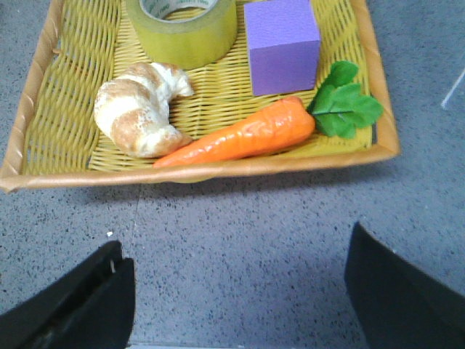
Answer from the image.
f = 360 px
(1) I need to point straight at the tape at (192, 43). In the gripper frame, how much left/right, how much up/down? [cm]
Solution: left by 4.1 cm, up by 6.0 cm
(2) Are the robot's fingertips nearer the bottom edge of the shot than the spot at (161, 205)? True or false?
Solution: true
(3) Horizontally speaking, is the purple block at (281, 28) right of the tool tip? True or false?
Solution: true
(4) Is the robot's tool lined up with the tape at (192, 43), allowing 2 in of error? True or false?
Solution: false
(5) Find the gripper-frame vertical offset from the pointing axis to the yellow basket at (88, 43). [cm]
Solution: up by 5.8 cm
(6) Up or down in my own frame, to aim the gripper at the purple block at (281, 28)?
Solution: up
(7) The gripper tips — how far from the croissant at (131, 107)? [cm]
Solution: 21.5 cm
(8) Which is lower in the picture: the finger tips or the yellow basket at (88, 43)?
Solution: the finger tips
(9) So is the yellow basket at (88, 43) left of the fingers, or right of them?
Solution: left
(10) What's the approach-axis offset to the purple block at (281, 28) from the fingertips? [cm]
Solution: 23.4 cm
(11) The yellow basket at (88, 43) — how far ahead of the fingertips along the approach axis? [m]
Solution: 0.296 m
